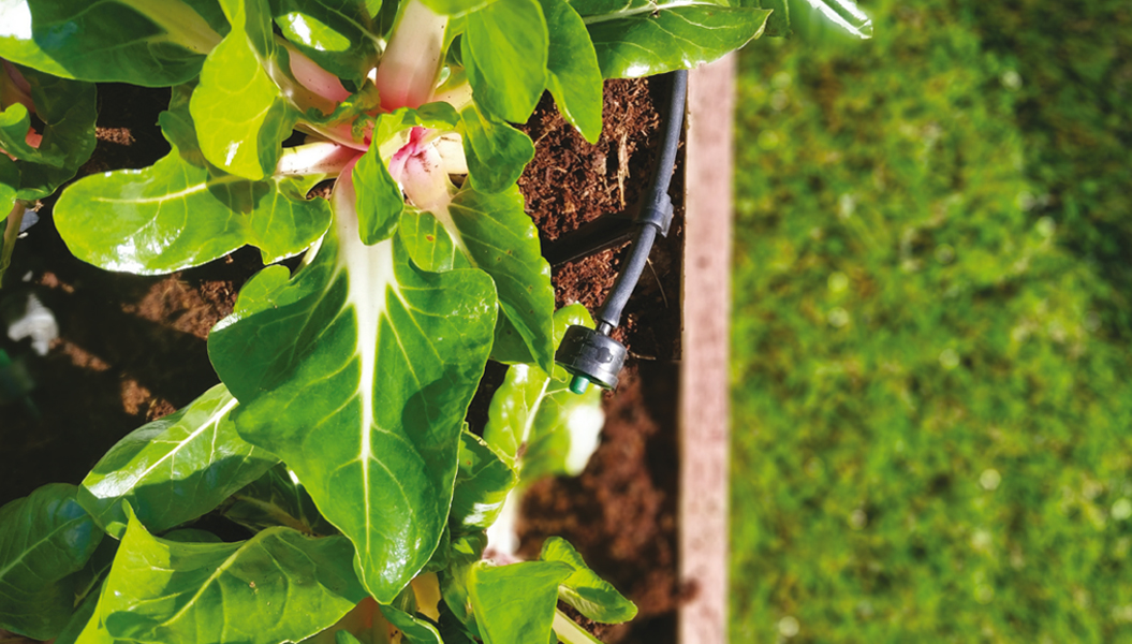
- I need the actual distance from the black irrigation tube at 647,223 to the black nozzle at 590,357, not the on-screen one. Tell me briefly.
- About 4.5 cm apart.
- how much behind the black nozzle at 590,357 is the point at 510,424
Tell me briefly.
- Approximately 5.8 cm.
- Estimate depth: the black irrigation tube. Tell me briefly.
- Close to 30.4 cm.
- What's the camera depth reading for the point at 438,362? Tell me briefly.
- Estimated at 28.2 cm.
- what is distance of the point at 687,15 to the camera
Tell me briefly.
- The point at 687,15 sits about 30.2 cm away.
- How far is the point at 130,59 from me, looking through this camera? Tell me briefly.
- 28.0 cm or so.
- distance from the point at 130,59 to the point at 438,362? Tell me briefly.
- ~11.8 cm
